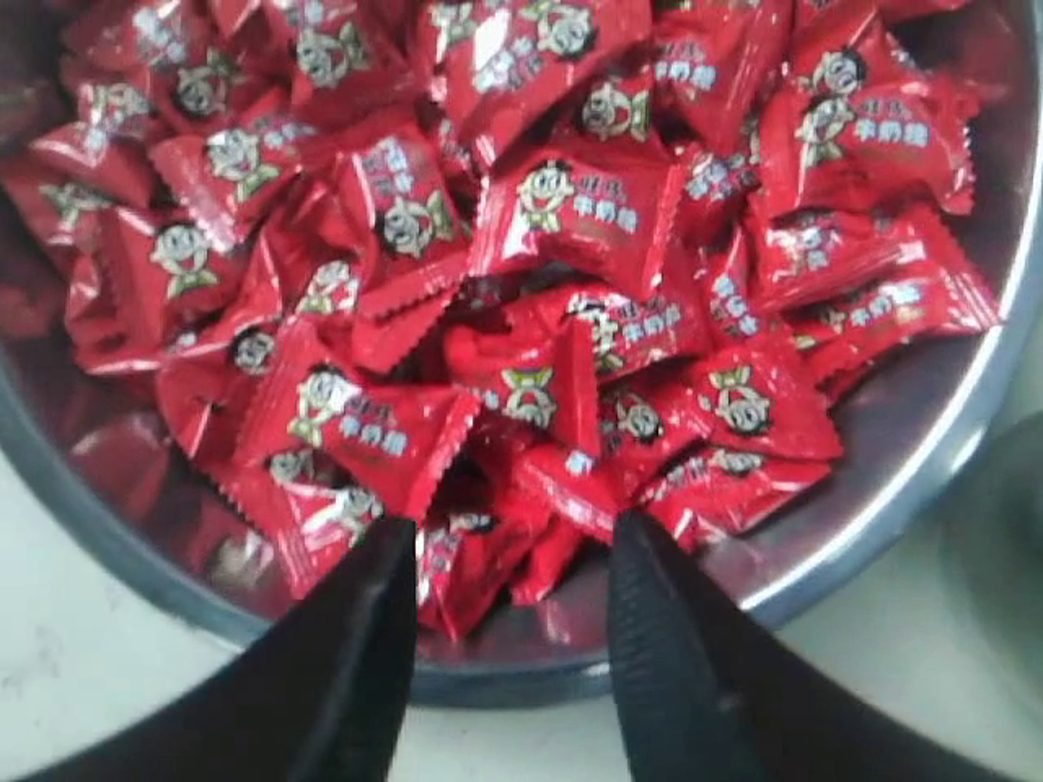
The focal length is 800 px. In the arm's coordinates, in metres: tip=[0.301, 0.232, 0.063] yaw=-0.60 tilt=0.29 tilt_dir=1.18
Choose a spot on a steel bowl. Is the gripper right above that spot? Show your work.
Steel bowl: pixel (88, 448)
Spot straight below the gripper: (528, 486)
Gap right in the image ~ -0.091 m
Gap up in the image ~ 0.008 m
Image right, in the arm's axes = (cos(yaw), sin(yaw)) = (cos(-0.60), sin(-0.60)) = (0.825, -0.565)
Image up, in the arm's axes = (-sin(yaw), cos(yaw)) = (0.565, 0.825)
Move = gap right * image right + gap up * image up = -0.091 * (0.825, -0.565) + 0.008 * (0.565, 0.825) = (-0.071, 0.058) m
Goal = tip + move = (0.301, 0.232) + (-0.071, 0.058) = (0.230, 0.290) m
Length of the move = sqrt((-0.071)**2 + 0.058**2) = 0.092 m
Lined up (within 0.02 m)? 0.092 >= 0.02, so no
